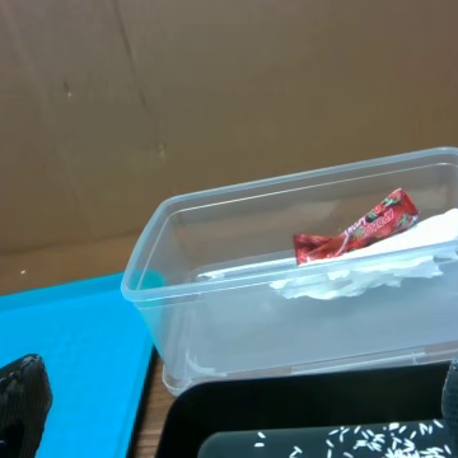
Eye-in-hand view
Centering the tool tip on the red wrapper at (391, 218) calls for a sideways translation of 0.143m to the right.
Along the gripper's pointing direction, the red wrapper at (391, 218) lies ahead of the fingertips by 0.305m.
